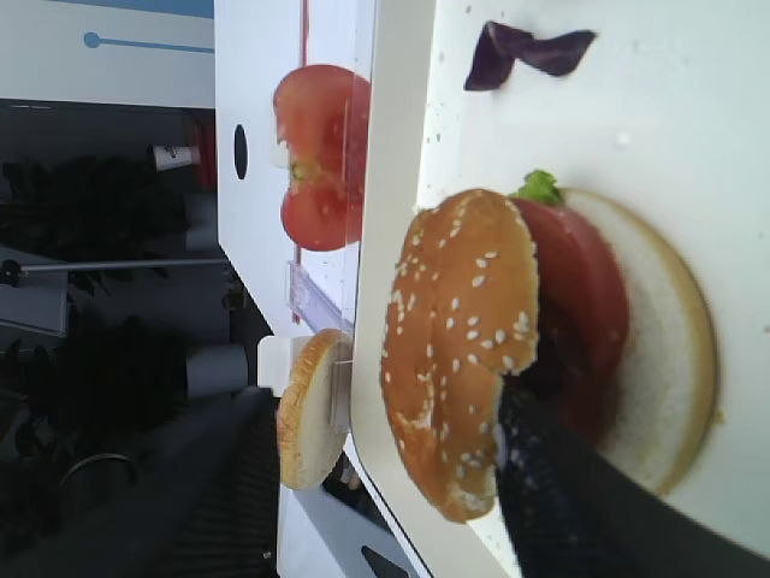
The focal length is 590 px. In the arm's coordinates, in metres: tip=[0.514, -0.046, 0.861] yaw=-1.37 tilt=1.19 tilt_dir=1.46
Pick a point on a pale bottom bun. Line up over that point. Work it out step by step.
Pale bottom bun: at (674, 361)
Going straight down, the gripper lands at: (434, 426)
Offset right in the picture ≈ 0.003 m
Offset up in the picture ≈ 0.010 m
Picture right, in the arm's axes = (cos(yaw), sin(yaw)) = (cos(-1.37), sin(-1.37)) = (0.199, -0.980)
Picture up, in the arm's axes = (-sin(yaw), cos(yaw)) = (0.980, 0.199)
Move = offset right × picture right + offset up × picture up = 0.003 × (0.199, -0.980) + 0.010 × (0.980, 0.199) = (0.010, -0.001) m
Target = tip + move = (0.514, -0.046) + (0.010, -0.001) = (0.524, -0.047) m
Length of the move = √(0.010² + (-0.001)²) = 0.010 m
Lined up already (within 0.02 m)? 0.010 < 0.02, so yes
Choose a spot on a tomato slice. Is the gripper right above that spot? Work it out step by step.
Tomato slice: at (591, 301)
Going straight down, the gripper lands at: (434, 426)
Offset right in the picture ≈ -0.013 m, ignoring height (the point only appears right of the landing spot because of the viewpoint)
Offset up in the picture ≈ 0.022 m
Picture right, in the arm's axes = (cos(yaw), sin(yaw)) = (cos(-1.37), sin(-1.37)) = (0.199, -0.980)
Picture up, in the arm's axes = (-sin(yaw), cos(yaw)) = (0.980, 0.199)
Move = offset right × picture right + offset up × picture up = -0.013 × (0.199, -0.980) + 0.022 × (0.980, 0.199) = (0.019, 0.017) m
Target = tip + move = (0.514, -0.046) + (0.019, 0.017) = (0.533, -0.029) m
Length of the move = √(0.019² + 0.017²) = 0.025 m
Lined up (within 0.02 m)? 0.025 ≥ 0.02, so no
